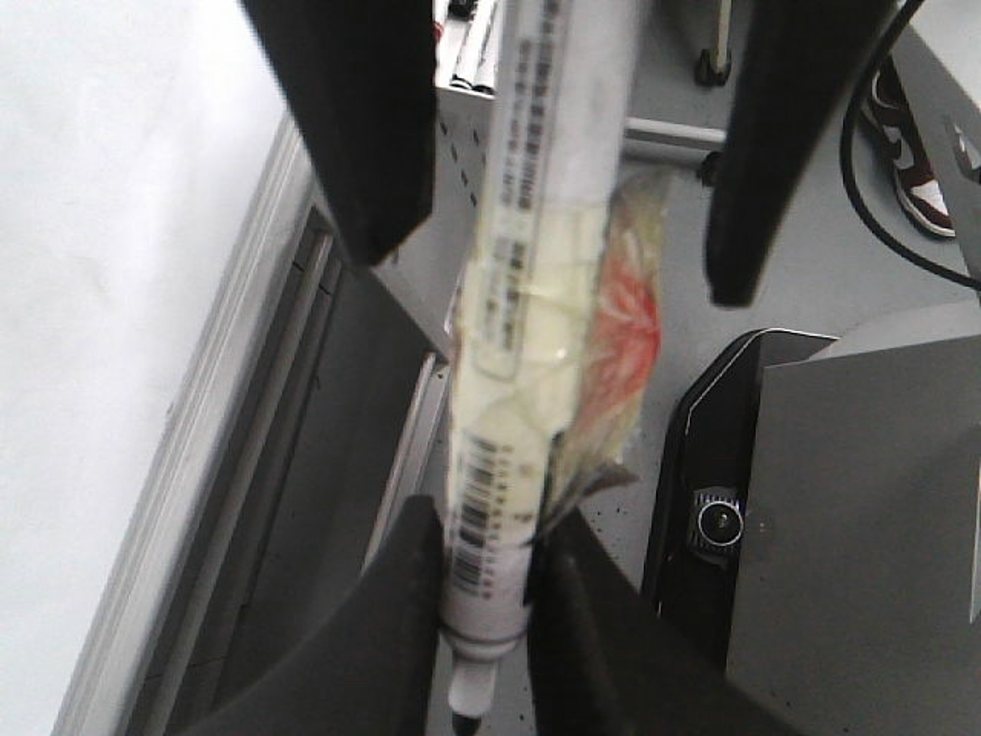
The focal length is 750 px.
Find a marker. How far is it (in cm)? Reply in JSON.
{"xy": [557, 129], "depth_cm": 7.7}
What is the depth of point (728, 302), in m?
0.084
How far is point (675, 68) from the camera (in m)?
1.208
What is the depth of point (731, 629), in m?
0.815
